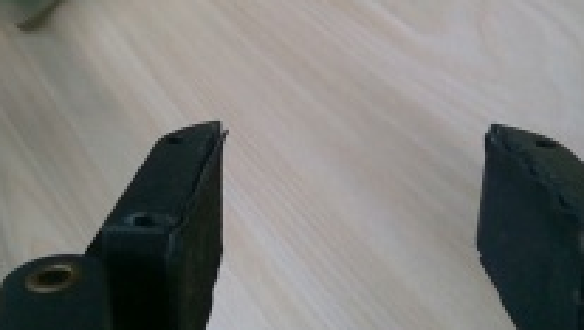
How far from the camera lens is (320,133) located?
0.705ft

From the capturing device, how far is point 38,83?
28.7 cm

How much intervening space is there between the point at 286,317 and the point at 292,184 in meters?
0.044

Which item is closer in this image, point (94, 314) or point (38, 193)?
point (94, 314)

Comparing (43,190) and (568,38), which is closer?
(568,38)

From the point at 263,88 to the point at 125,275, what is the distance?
16.6cm

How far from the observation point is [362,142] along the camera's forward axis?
0.207 metres

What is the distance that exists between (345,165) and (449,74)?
0.046 meters

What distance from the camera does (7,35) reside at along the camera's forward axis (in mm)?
311

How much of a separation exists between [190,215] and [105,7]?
0.239 meters

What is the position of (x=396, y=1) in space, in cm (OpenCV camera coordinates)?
(3.8, -6.0, 22.2)

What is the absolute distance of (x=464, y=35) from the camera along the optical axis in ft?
0.676

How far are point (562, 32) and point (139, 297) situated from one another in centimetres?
16.8

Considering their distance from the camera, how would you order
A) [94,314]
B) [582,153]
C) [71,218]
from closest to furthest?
[94,314] → [582,153] → [71,218]

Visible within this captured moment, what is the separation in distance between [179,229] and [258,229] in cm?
13.9

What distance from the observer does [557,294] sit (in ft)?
0.255

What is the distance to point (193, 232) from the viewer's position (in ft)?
0.256

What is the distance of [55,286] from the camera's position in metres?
0.068

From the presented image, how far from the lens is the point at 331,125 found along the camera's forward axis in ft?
0.703

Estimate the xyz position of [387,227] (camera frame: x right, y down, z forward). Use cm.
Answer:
(3.0, 1.9, 19.3)

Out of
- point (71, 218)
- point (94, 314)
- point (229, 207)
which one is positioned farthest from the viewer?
point (71, 218)

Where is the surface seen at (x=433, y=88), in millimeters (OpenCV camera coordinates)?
(47, -26, 203)

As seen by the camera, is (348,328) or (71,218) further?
(71,218)
